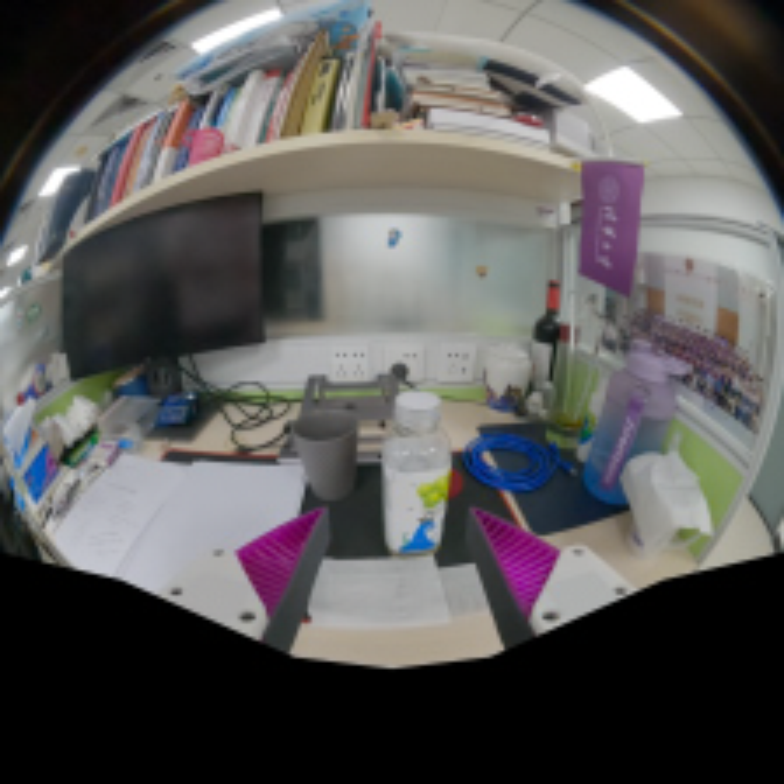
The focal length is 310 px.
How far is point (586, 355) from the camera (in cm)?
47.6
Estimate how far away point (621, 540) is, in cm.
27.3
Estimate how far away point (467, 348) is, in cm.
64.0
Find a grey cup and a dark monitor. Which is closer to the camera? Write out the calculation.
Grey cup: pixel (323, 442), depth ≈ 33.4 cm
Dark monitor: pixel (166, 285), depth ≈ 46.4 cm
Comparison: 33.4 < 46.4
Closer: grey cup
